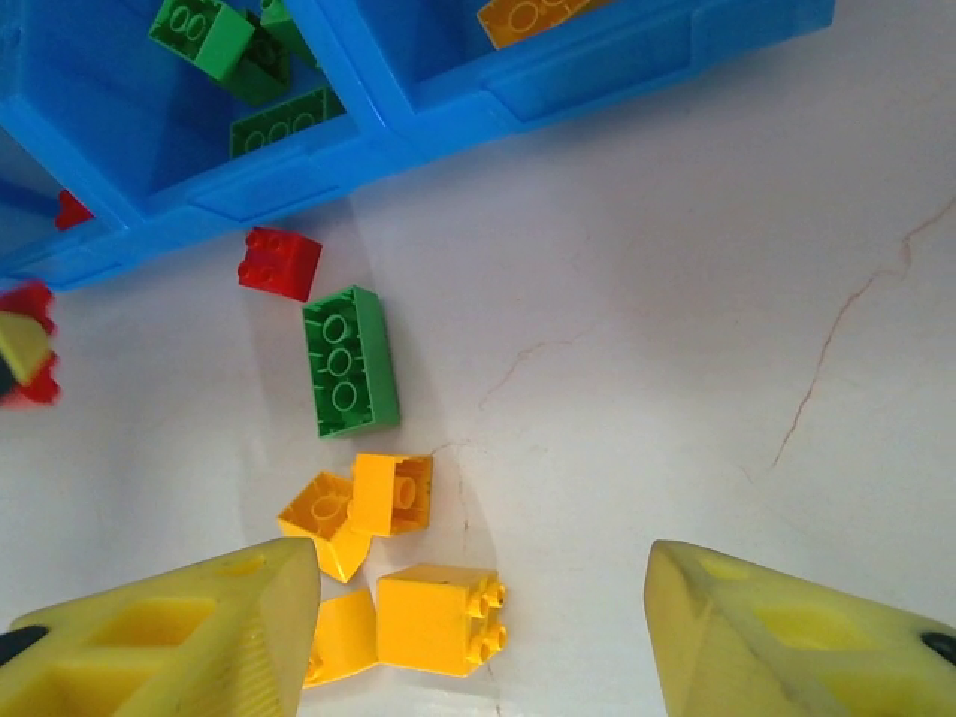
Question: If the fingertips moved straight toward the yellow brick at (439, 626) and could travel 0.06 meters, would they fall short of it? Yes or no?
Answer: yes

Question: Down or up: in the picture, where is the green lego at (347, 339) compared with the green brick at (271, 126)?
Answer: down

Question: Left or right: which way does the green brick at (271, 126) travel to reach the yellow brick at (439, 626) in this shot?
Answer: right

Question: So in this frame, is the green lego at (347, 339) off to the right or the left of the gripper?
Answer: left

